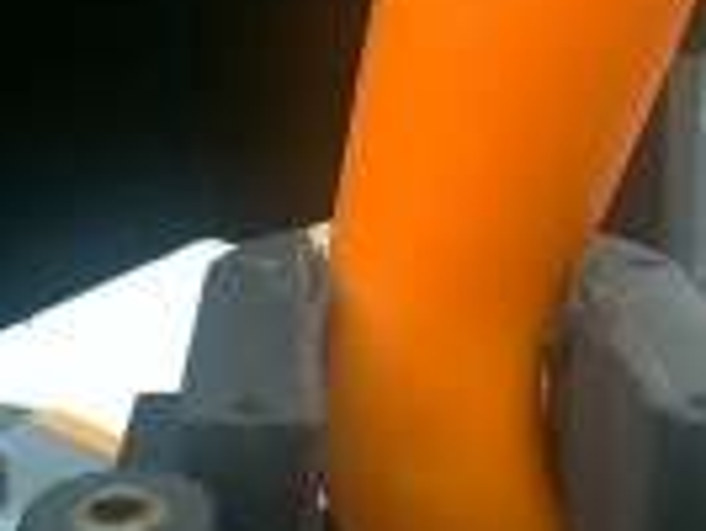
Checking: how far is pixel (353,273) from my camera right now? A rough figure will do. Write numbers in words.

nine centimetres

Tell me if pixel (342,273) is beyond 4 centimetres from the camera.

yes

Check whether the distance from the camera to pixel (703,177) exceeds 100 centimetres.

yes

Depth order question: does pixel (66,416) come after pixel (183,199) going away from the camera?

no

